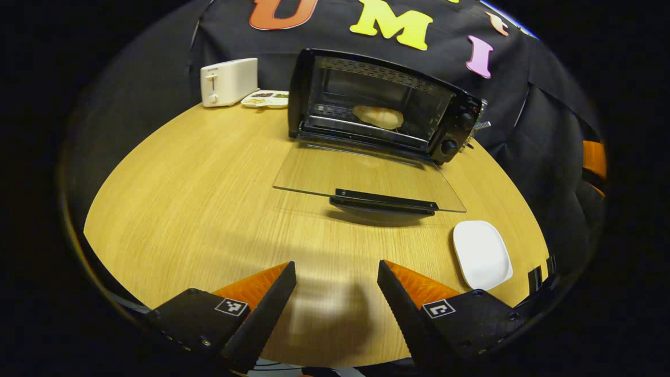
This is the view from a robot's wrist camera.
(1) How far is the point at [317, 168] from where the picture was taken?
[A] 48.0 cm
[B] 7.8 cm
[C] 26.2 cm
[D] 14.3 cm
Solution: C
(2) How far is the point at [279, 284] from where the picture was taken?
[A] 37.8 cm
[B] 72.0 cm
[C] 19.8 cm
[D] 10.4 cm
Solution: D
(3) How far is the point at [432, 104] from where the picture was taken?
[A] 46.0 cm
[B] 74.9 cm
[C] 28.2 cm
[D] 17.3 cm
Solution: C
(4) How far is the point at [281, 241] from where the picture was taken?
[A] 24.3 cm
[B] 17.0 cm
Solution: B
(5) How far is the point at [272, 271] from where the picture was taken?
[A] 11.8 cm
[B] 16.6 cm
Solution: A
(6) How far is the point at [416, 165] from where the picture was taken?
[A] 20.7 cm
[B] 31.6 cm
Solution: B
